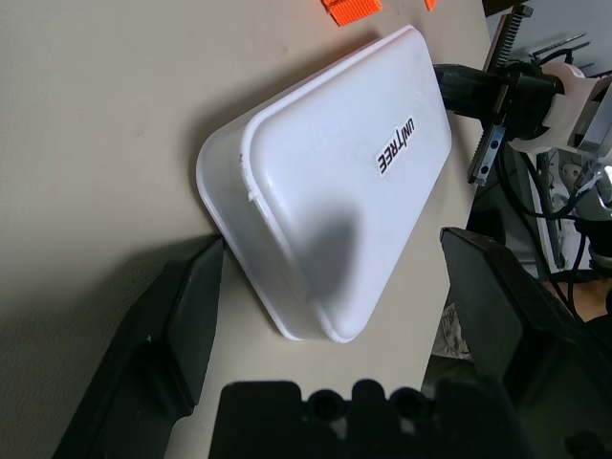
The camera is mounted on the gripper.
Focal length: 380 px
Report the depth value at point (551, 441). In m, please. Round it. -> The camera is 0.07 m from point (551, 441).
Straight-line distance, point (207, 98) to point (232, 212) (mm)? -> ~47 mm
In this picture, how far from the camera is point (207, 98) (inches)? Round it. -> Approximately 6 in.
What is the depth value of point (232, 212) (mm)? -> 129 mm from the camera.
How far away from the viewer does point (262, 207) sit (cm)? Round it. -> Point (262, 207) sits about 12 cm away.
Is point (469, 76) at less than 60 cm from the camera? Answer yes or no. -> yes
